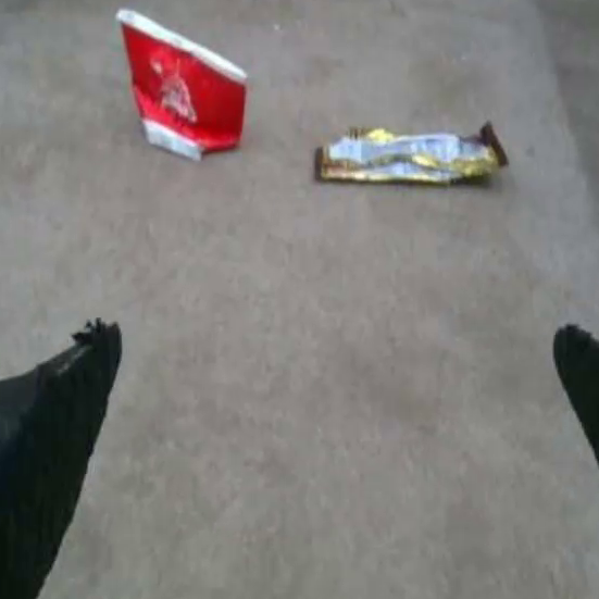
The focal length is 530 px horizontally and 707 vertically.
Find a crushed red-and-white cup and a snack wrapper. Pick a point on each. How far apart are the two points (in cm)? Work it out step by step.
Crushed red-and-white cup: at (184, 89), depth ≈ 56.5 cm
Snack wrapper: at (408, 156), depth ≈ 57.3 cm
Gap in the image plane ≈ 24.7 cm
Depth gap = 57.3 - 56.5 = 0.8 cm
Distance = sqrt(gap in the image plane^2 + depth gap^2) = sqrt(24.7^2 + 0.8^2) = 24.7 cm
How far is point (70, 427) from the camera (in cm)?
10.0
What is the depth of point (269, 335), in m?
0.433
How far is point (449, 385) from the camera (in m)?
0.406
